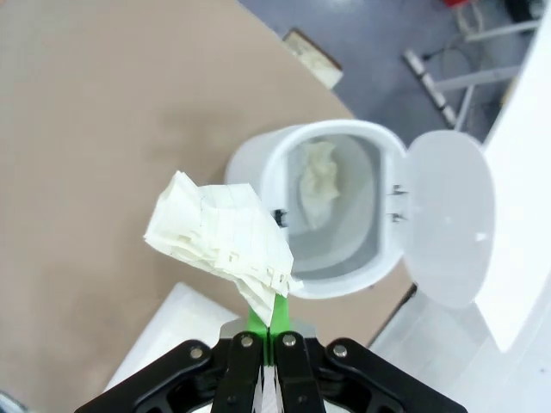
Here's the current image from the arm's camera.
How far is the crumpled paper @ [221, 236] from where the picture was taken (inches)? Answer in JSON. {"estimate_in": 4.3}
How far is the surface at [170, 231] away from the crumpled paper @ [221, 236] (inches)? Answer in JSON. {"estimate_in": 0.7}
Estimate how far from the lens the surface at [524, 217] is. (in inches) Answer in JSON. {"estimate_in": 22.2}
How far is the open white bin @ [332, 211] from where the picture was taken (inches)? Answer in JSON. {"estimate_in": 13.7}
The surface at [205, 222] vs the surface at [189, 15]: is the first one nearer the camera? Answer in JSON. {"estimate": true}
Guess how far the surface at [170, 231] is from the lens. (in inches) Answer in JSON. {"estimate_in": 4.1}
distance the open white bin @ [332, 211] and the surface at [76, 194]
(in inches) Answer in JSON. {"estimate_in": 11.0}
